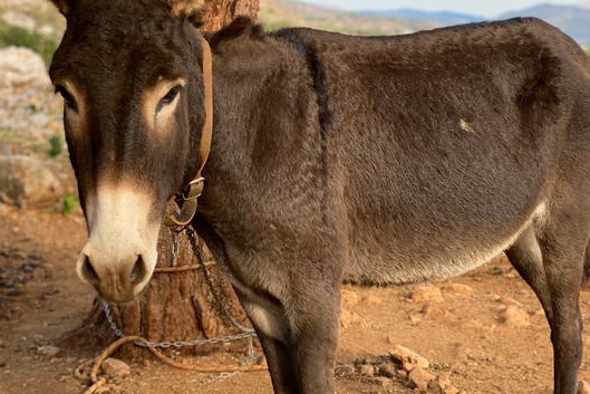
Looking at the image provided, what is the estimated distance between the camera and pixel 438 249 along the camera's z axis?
9.52ft

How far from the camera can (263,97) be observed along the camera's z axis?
2.60m

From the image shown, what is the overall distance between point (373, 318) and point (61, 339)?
2.36 meters

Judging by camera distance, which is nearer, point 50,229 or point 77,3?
point 77,3

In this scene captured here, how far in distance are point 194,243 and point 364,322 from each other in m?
2.05

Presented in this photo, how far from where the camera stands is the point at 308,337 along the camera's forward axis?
2.57 meters

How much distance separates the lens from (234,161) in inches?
99.7

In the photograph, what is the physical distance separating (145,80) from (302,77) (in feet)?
2.61

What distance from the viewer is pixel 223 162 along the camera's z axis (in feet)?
8.28

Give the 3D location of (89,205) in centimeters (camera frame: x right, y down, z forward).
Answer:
(-61, 3, 207)

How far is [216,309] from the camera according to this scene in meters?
4.71

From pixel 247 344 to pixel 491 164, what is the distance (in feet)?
8.41

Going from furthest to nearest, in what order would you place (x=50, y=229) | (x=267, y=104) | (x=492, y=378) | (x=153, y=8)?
(x=50, y=229) → (x=492, y=378) → (x=267, y=104) → (x=153, y=8)

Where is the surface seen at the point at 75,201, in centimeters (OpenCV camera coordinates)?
(-277, 5, 873)

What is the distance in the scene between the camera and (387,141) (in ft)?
9.13

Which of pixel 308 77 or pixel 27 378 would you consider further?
pixel 27 378

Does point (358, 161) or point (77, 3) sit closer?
point (77, 3)

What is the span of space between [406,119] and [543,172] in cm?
75

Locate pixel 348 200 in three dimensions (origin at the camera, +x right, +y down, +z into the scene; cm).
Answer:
(22, 1, 271)

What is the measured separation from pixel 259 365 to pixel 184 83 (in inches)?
112

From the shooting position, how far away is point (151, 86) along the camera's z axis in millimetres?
2071

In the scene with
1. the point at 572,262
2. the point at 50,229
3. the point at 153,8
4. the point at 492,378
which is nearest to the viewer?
the point at 153,8

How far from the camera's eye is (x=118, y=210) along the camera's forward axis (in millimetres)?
1989
